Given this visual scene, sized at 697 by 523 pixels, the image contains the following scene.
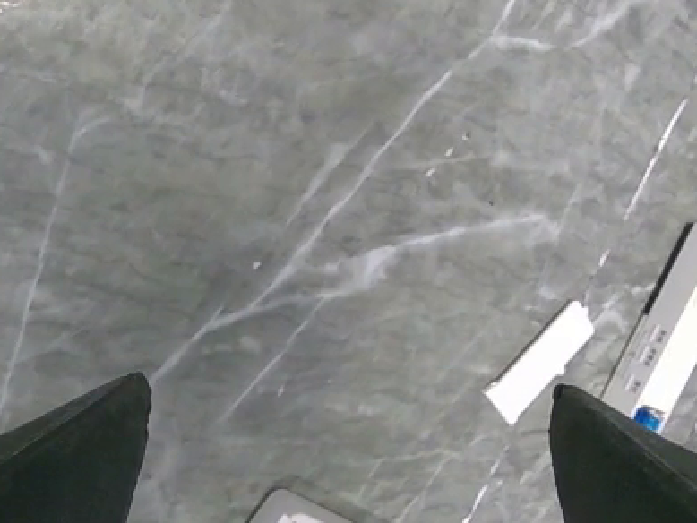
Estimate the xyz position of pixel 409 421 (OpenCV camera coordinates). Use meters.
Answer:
(0.026, 0.068, 0.293)

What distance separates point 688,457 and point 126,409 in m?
0.10

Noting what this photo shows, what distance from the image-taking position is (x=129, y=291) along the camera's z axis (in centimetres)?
22.6

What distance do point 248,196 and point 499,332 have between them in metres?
0.13

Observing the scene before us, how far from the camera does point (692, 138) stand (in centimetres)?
32.9

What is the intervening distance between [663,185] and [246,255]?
20.6 cm

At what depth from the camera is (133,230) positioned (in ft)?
0.73

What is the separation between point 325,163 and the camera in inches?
9.70

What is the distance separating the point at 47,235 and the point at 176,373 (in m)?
0.06

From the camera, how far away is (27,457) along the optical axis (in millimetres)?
98

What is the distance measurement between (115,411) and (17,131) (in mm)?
108

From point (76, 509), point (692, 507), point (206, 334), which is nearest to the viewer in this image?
point (692, 507)

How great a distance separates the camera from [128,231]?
8.73 inches

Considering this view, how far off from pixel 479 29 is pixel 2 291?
184 mm

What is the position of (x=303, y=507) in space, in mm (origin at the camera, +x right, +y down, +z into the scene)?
(-17, 94, 262)

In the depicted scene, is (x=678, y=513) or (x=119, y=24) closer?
(x=678, y=513)

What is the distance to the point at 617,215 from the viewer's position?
0.32m

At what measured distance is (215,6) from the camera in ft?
0.71

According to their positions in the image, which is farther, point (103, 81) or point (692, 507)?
point (103, 81)

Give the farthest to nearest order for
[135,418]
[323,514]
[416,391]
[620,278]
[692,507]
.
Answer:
[620,278] > [416,391] > [323,514] > [135,418] > [692,507]

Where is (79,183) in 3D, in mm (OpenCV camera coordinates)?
(-79, -23, 212)

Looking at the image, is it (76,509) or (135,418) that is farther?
(135,418)

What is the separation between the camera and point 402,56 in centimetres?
25.0
